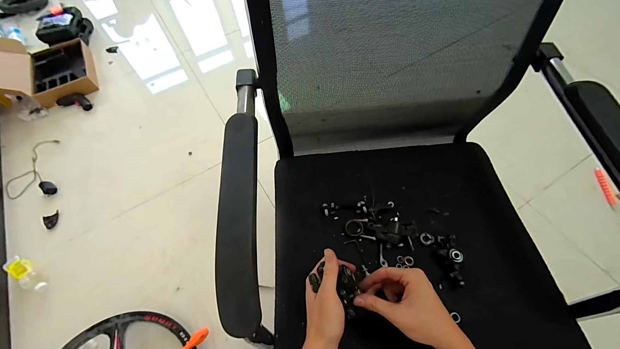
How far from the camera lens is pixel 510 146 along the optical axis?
1.05 m

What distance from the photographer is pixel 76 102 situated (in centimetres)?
129.6

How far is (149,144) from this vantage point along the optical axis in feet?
4.04

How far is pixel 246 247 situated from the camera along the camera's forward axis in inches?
11.46

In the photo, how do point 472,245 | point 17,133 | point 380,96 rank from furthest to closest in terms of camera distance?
1. point 17,133
2. point 380,96
3. point 472,245

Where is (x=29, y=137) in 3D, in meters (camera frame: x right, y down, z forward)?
(-1.297, -0.169, 1.226)

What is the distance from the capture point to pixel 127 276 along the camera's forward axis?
92.5 centimetres

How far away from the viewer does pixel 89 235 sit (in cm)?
101.1

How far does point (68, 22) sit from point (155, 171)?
1.10m

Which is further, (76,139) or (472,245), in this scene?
(76,139)

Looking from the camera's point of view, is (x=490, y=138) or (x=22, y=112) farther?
(x=22, y=112)

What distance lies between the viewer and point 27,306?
0.86 meters

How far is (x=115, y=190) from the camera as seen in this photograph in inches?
43.95

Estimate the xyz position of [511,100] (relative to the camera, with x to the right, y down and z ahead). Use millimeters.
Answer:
(772, -284, 1013)

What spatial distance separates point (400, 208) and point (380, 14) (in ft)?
1.22

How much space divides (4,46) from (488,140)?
241.9 cm

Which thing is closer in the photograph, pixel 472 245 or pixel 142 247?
pixel 472 245

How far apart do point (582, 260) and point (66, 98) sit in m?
2.29

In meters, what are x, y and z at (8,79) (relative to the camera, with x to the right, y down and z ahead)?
(-1.406, -0.442, 1.234)

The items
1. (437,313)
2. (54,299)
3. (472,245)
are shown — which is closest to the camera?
(437,313)

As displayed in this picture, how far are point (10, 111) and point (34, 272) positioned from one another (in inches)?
37.75

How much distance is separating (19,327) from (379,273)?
120.2cm

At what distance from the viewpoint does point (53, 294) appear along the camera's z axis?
88.2 cm
